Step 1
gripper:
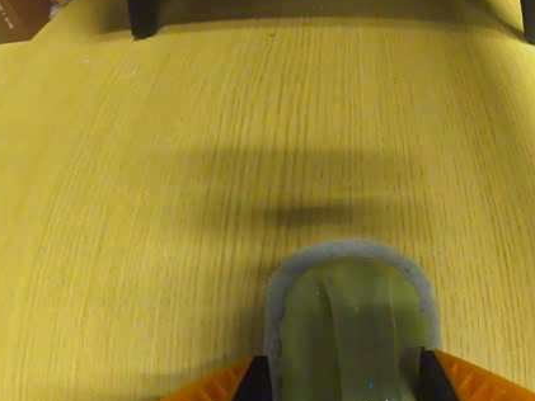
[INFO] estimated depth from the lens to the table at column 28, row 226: 22.6 centimetres
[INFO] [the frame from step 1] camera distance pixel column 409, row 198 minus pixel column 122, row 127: -5.3 centimetres
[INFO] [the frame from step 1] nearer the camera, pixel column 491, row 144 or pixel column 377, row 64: pixel column 491, row 144
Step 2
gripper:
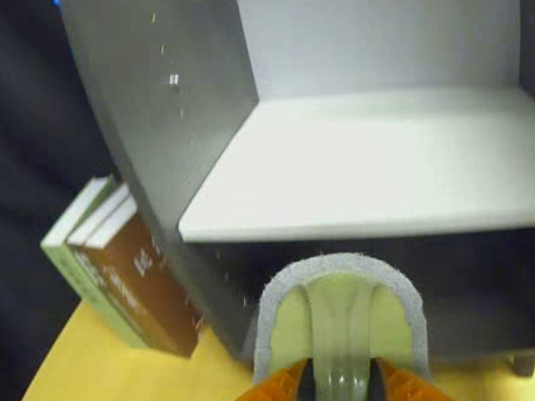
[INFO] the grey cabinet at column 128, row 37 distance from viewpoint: 28.3 centimetres
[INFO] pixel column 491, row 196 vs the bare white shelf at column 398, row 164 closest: pixel column 491, row 196
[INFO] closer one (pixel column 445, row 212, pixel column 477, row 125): pixel column 445, row 212
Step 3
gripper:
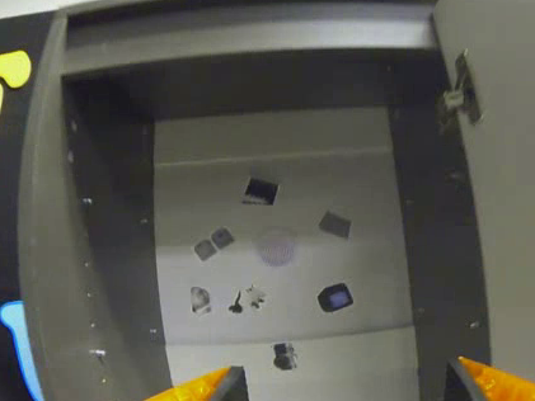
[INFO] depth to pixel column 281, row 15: 35.1 centimetres
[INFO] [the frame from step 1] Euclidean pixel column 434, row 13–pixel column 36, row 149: 32.4 centimetres
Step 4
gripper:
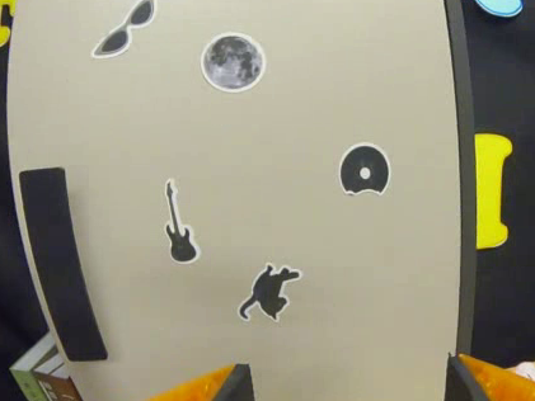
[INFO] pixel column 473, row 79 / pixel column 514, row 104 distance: 15.8 centimetres
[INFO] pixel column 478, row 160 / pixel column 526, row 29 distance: 52.4 centimetres
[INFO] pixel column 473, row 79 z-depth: 101.8 centimetres
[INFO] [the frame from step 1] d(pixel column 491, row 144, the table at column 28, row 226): 28.1 centimetres
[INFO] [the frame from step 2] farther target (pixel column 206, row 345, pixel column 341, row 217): pixel column 206, row 345
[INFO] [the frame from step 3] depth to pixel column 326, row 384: 51.5 centimetres
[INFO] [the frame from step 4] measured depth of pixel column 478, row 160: 103.7 centimetres
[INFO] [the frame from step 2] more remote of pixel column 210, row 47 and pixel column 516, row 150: pixel column 210, row 47
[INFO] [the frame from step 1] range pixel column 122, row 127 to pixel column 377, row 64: 17.4 centimetres
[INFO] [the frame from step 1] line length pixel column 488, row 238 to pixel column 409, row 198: 4.7 centimetres
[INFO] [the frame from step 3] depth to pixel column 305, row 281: 55.0 centimetres
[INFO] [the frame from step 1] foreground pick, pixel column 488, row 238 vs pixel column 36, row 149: pixel column 488, row 238
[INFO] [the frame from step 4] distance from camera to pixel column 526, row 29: 99.5 centimetres
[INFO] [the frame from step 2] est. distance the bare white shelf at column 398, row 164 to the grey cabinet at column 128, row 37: 25.1 centimetres
